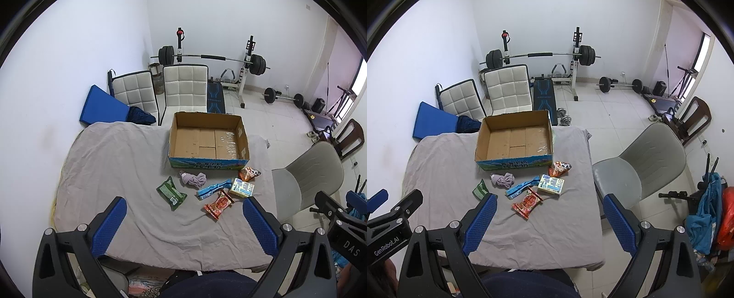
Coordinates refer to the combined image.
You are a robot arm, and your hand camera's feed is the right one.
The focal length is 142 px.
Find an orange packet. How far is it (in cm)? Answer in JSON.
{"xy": [559, 168], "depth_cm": 61.0}
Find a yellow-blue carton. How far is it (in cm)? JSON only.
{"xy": [551, 184], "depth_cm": 57.1}
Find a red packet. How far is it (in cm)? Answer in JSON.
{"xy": [528, 203], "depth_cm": 53.4}
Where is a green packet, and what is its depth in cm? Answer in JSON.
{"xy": [479, 189], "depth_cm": 54.6}
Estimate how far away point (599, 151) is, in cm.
184.0
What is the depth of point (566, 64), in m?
2.326
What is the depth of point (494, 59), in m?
1.695
